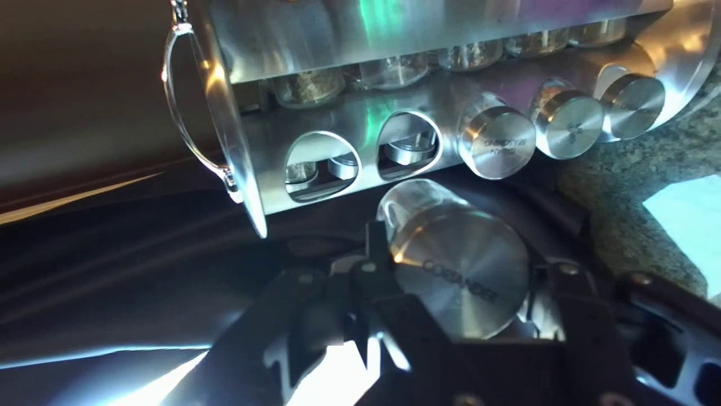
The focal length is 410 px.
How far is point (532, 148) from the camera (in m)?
0.259
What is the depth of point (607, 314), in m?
0.096
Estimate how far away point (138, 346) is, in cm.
37.1
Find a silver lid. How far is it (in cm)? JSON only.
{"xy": [497, 142], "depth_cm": 25.3}
